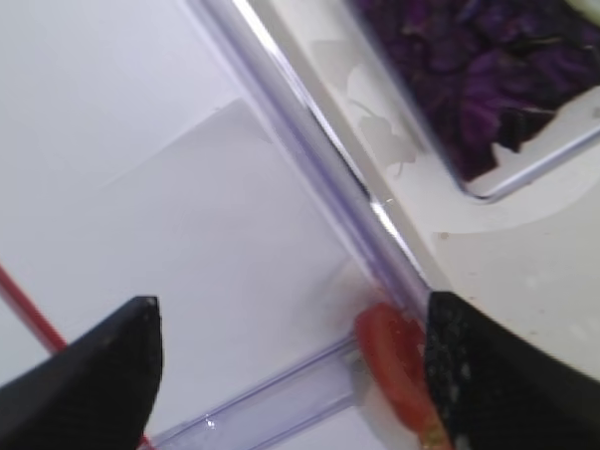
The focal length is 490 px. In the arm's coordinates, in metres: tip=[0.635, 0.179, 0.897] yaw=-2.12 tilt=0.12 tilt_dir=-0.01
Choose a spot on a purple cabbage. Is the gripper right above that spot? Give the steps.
Purple cabbage: at (492, 69)
Spot straight below the gripper: (305, 210)
Gap right in the image ≈ 0.071 m
Gap up in the image ≈ 0.064 m
Image right, in the arm's axes = (cos(yaw), sin(yaw)) = (cos(-2.12), sin(-2.12)) = (-0.522, -0.853)
Image up, in the arm's axes = (-sin(yaw), cos(yaw)) = (0.853, -0.522)
Move = gap right × image right + gap up × image up = 0.071 × (-0.522, -0.853) + 0.064 × (0.853, -0.522) = (0.018, -0.094) m
Target = tip + move = (0.635, 0.179) + (0.018, -0.094) = (0.653, 0.085) m
Distance to move = √(0.018² + (-0.094)²) = 0.096 m
Lined up (within 0.02 m)? 0.096 ≥ 0.02, so no
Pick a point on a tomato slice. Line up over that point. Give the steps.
Tomato slice: at (390, 338)
Spot straight below the gripper: (305, 210)
Gap right in the image ≈ 0.035 m
Gap up in the image ≈ -0.041 m
Image right, in the arm's axes = (cos(yaw), sin(yaw)) = (cos(-2.12), sin(-2.12)) = (-0.522, -0.853)
Image up, in the arm's axes = (-sin(yaw), cos(yaw)) = (0.853, -0.522)
Move = gap right × image right + gap up × image up = 0.035 × (-0.522, -0.853) + (-0.041) × (0.853, -0.522) = (-0.053, -0.008) m
Target = tip + move = (0.635, 0.179) + (-0.053, -0.008) = (0.582, 0.171) m
Distance to move = √((-0.053)² + (-0.008)²) = 0.054 m
Lined up to begin with (within 0.02 m)? 0.054 ≥ 0.02, so no
